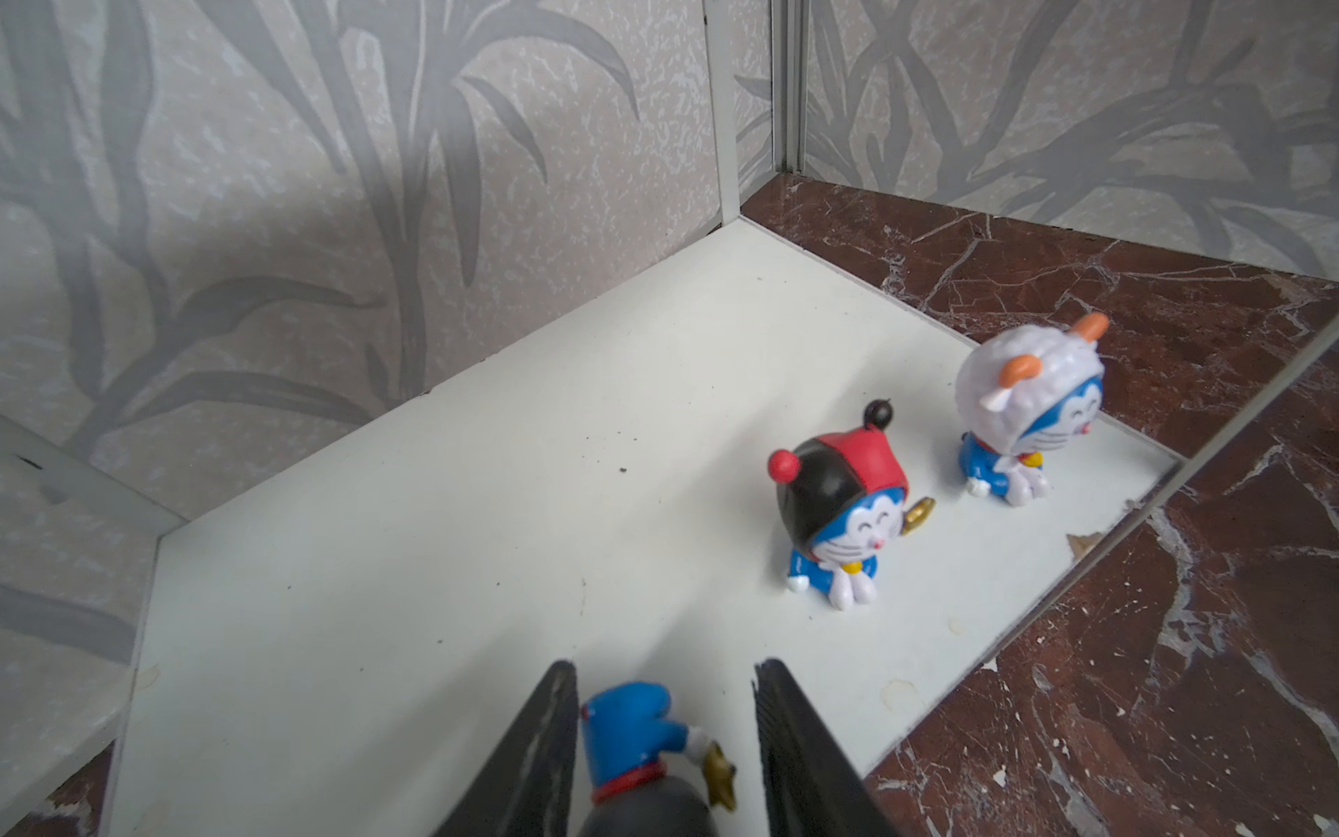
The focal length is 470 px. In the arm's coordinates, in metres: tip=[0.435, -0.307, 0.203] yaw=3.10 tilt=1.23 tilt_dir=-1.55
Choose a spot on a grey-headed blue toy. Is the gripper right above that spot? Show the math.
Grey-headed blue toy: pixel (630, 733)
Where the gripper would land: (669, 697)
Error right in the picture ≈ -0.008 m
Error up in the picture ≈ -0.006 m
Picture right, in the arm's axes = (cos(yaw), sin(yaw)) = (cos(3.10), sin(3.10)) = (-0.999, 0.042)
Picture up, in the arm's axes = (-sin(yaw), cos(yaw)) = (-0.042, -0.999)
Move = error right * picture right + error up * picture up = -0.008 * (-0.999, 0.042) + (-0.006) * (-0.042, -0.999) = (0.008, 0.006) m
New position = tip + move = (0.435, -0.307) + (0.008, 0.006) = (0.443, -0.301) m
Length of the move = sqrt(0.008^2 + 0.006^2) = 0.010 m
Lined up (within 0.02 m)? 0.010 < 0.02, so yes
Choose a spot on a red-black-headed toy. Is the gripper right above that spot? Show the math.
Red-black-headed toy: pixel (840, 508)
Where the gripper would land: (669, 697)
Error right in the picture ≈ 0.041 m
Error up in the picture ≈ 0.027 m
Picture right, in the arm's axes = (cos(yaw), sin(yaw)) = (cos(3.10), sin(3.10)) = (-0.999, 0.042)
Picture up, in the arm's axes = (-sin(yaw), cos(yaw)) = (-0.042, -0.999)
Move = error right * picture right + error up * picture up = 0.041 * (-0.999, 0.042) + 0.027 * (-0.042, -0.999) = (-0.042, -0.025) m
New position = tip + move = (0.435, -0.307) + (-0.042, -0.025) = (0.393, -0.332) m
Length of the move = sqrt((-0.042)^2 + (-0.025)^2) = 0.049 m
Lined up (within 0.02 m)? 0.049 >= 0.02, so no
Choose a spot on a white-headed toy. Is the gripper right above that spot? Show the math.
White-headed toy: pixel (1021, 413)
Where the gripper would land: (669, 697)
Error right in the picture ≈ 0.087 m
Error up in the picture ≈ 0.047 m
Picture right, in the arm's axes = (cos(yaw), sin(yaw)) = (cos(3.10), sin(3.10)) = (-0.999, 0.042)
Picture up, in the arm's axes = (-sin(yaw), cos(yaw)) = (-0.042, -0.999)
Move = error right * picture right + error up * picture up = 0.087 * (-0.999, 0.042) + 0.047 * (-0.042, -0.999) = (-0.089, -0.043) m
New position = tip + move = (0.435, -0.307) + (-0.089, -0.043) = (0.346, -0.350) m
Length of the move = sqrt((-0.089)^2 + (-0.043)^2) = 0.099 m
Lined up (within 0.02 m)? 0.099 >= 0.02, so no
